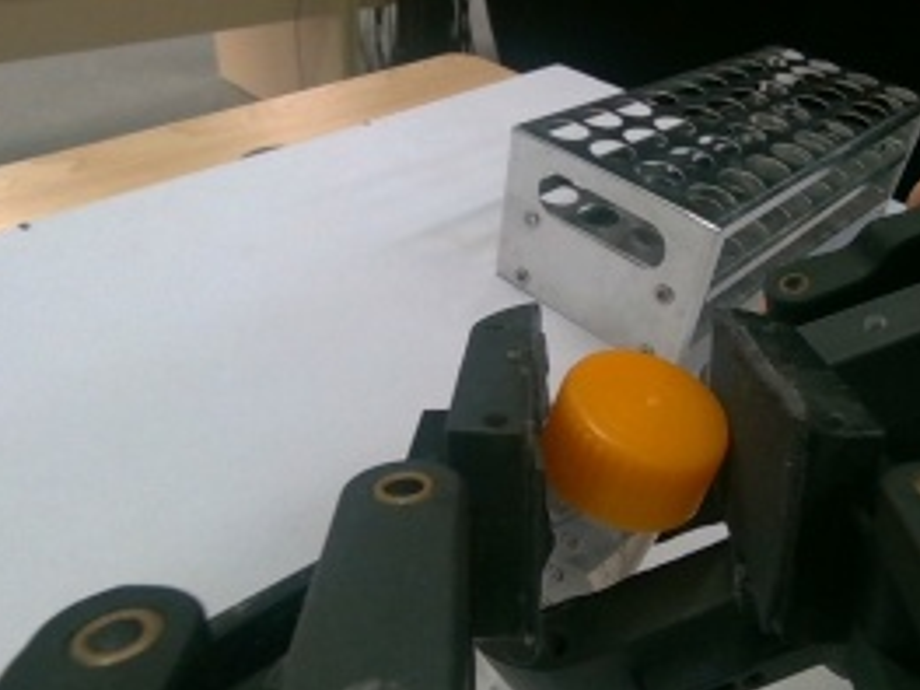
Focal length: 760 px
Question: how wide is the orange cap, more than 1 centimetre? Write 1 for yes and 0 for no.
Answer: 1

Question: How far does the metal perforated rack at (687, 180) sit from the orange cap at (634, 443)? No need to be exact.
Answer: ~22 centimetres

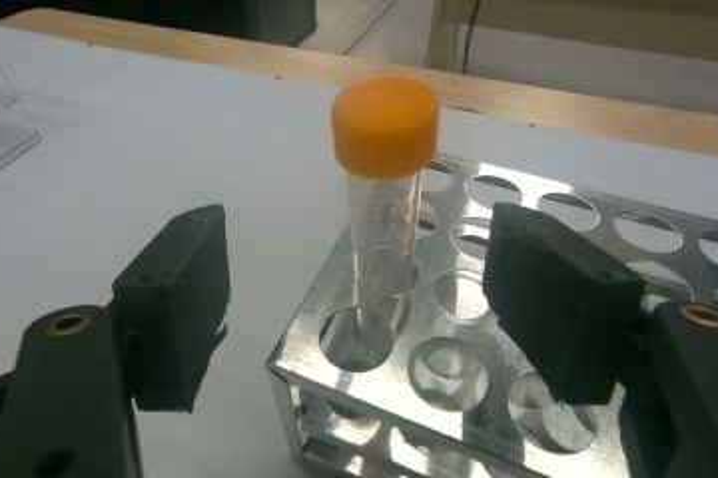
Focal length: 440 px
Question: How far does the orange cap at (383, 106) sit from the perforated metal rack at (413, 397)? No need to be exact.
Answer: ~6 centimetres

